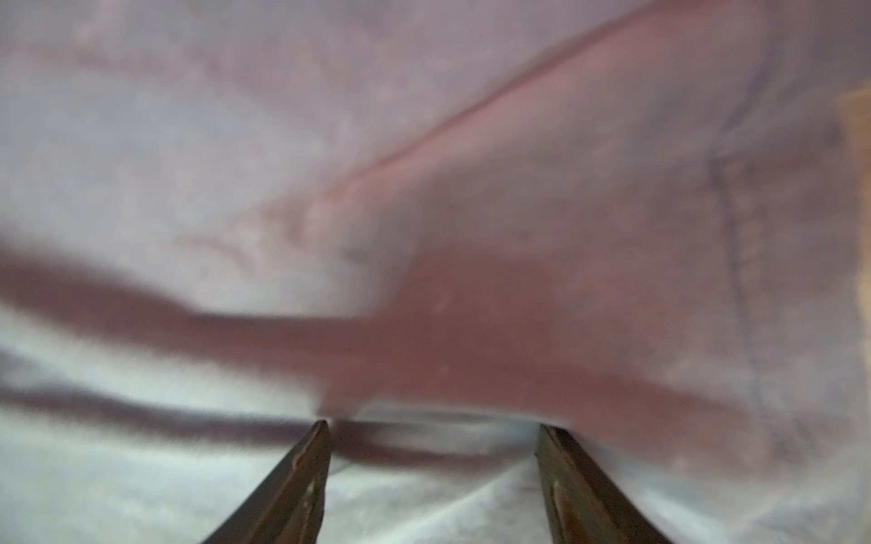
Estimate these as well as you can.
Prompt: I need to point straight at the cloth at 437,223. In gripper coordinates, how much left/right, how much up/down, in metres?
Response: right 0.003 metres, then up 0.059 metres

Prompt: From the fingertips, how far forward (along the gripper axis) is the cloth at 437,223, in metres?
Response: 0.020 metres

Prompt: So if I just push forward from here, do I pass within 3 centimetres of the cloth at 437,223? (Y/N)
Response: N

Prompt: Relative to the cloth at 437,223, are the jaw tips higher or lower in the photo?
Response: lower

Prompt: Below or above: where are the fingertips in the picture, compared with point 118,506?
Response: above

